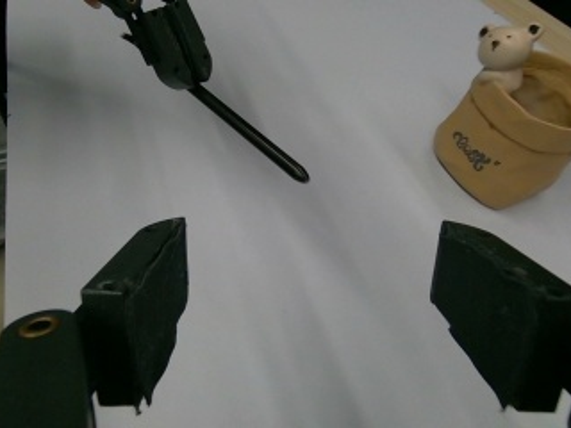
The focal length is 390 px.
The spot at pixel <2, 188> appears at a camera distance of 105 cm.
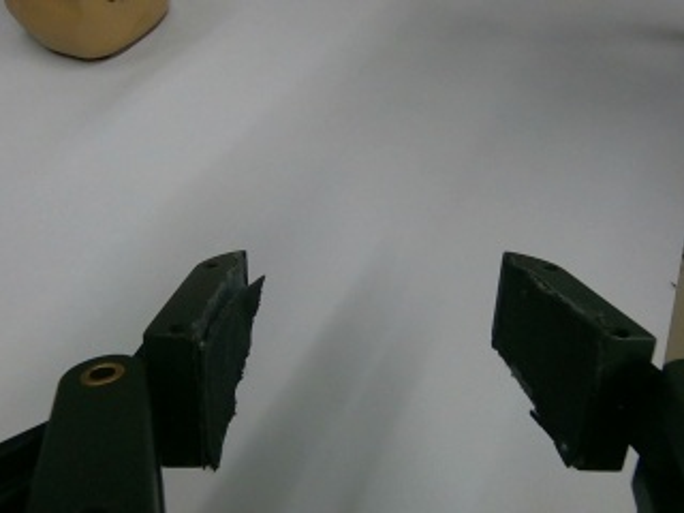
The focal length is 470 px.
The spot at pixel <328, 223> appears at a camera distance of 22 cm.
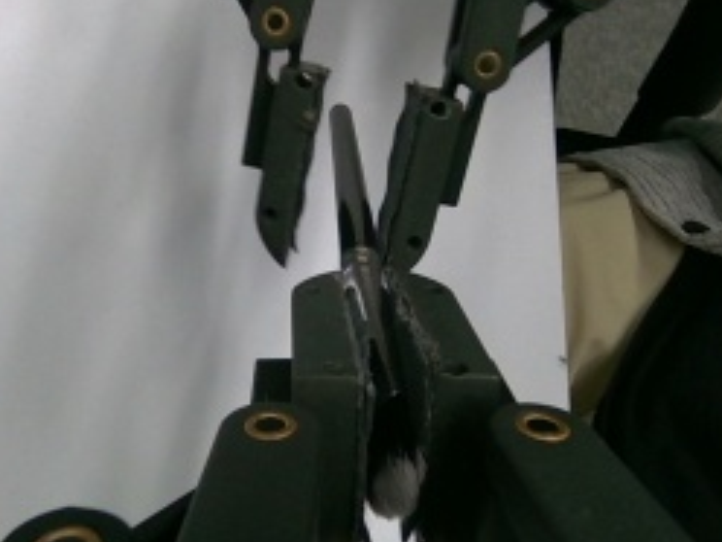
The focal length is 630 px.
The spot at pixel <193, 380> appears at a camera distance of 19 cm.
